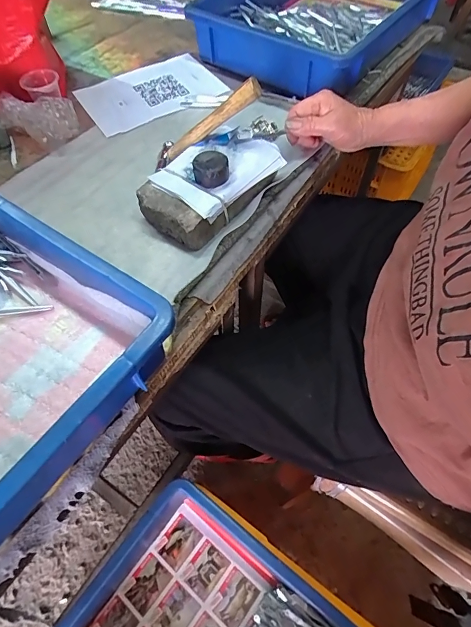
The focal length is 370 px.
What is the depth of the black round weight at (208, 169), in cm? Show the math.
Edge pixels: (211, 150), (211, 188)
True size across the view ≈ 4.3 cm
Apparent size = 188 - 150 = 38 px
Depth = focal length * true size / apparent size = 370 * 4.3 / 38 = 41.9 cm
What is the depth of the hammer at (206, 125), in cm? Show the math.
Edge pixels: (156, 163), (258, 84)
True size across the view ≈ 15.3 cm
Apparent size = sqrt((258 - 156)^2 + (163 - 84)^2) = 129 px
Depth = focal length * true size / apparent size = 370 * 15.3 / 129 = 43.9 cm
